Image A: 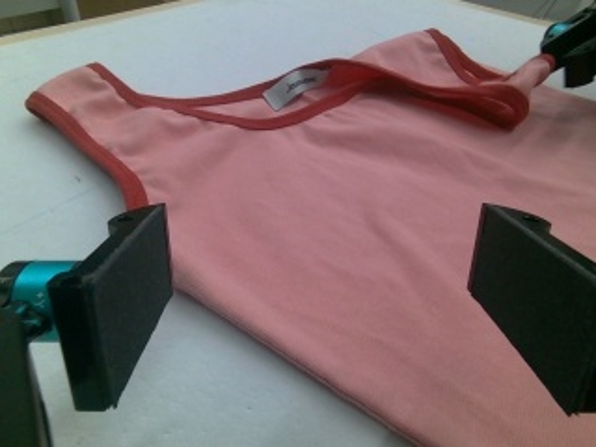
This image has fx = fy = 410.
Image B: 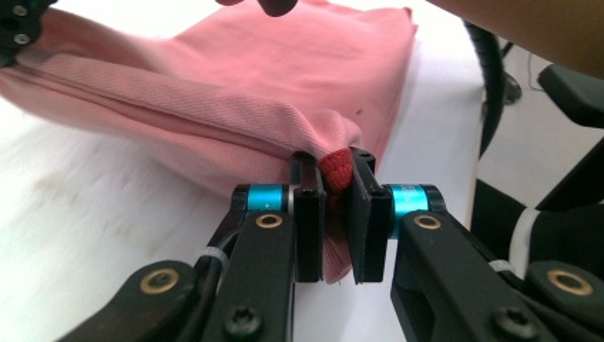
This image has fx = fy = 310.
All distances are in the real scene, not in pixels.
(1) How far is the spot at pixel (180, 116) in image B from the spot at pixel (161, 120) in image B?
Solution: 1.0 centimetres.
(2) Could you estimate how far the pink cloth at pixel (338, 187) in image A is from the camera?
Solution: 20.8 centimetres.
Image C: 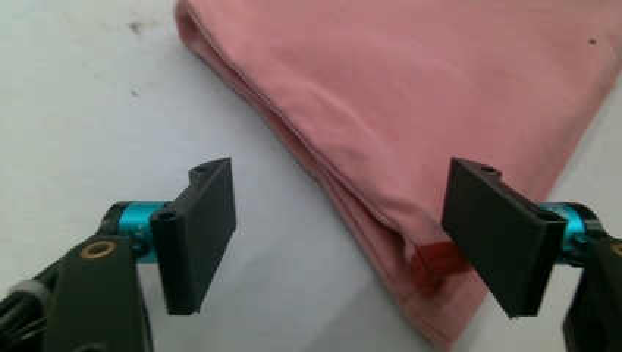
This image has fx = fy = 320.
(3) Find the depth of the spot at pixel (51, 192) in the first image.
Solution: 18.3 centimetres.
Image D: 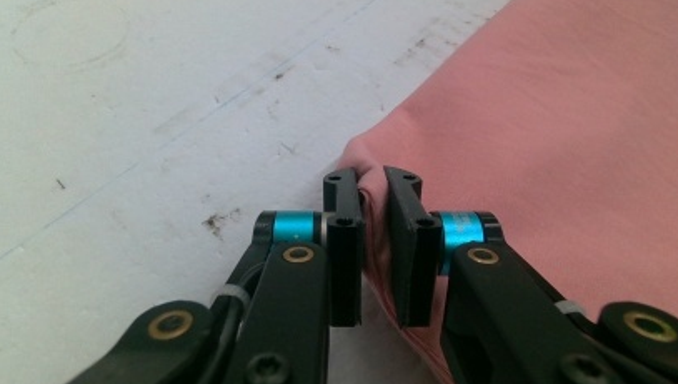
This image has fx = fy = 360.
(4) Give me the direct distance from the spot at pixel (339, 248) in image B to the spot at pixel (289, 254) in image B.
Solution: 4.6 centimetres.
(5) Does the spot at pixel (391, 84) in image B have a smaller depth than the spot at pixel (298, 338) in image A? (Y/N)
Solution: N.
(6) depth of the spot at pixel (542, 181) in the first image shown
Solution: 23.1 centimetres.
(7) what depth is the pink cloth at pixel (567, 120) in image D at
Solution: 15.4 centimetres.
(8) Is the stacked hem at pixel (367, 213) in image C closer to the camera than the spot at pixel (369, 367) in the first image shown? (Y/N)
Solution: Y.
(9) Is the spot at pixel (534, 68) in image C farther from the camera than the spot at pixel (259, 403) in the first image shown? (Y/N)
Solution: Y.
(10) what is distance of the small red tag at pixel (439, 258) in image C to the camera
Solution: 9.4 centimetres.
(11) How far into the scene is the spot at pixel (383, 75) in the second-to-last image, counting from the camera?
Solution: 15.9 centimetres.
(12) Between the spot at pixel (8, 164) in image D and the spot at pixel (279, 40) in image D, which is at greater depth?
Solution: The spot at pixel (279, 40) in image D.
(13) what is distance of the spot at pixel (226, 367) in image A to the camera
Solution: 12.9 centimetres.
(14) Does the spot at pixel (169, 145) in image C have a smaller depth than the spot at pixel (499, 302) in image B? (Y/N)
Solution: N.
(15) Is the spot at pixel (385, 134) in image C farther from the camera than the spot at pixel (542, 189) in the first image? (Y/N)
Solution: N.
